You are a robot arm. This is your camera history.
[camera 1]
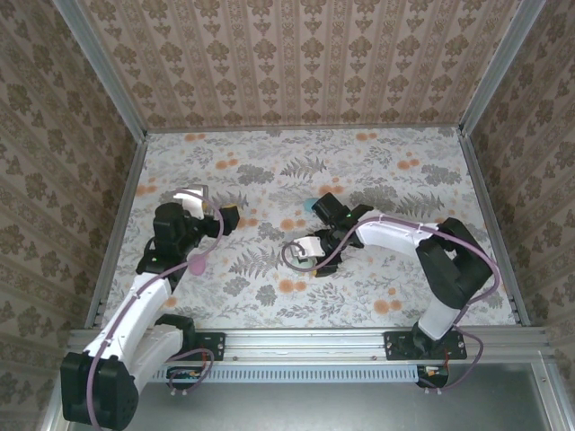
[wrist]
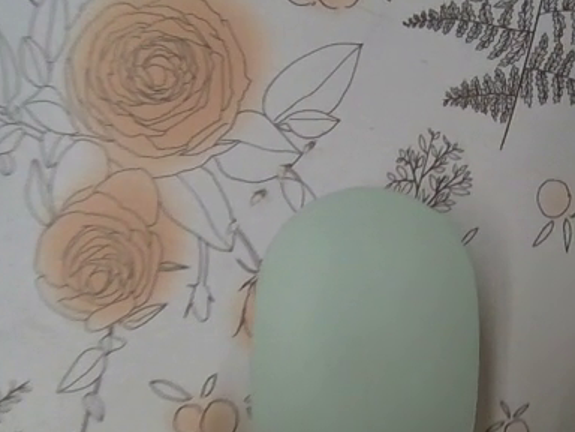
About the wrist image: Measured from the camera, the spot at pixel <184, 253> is 12.6cm away.
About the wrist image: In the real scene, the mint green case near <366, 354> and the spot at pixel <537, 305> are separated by 4.1cm, point to point.
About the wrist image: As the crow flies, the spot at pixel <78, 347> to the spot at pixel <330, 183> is 6.3cm.
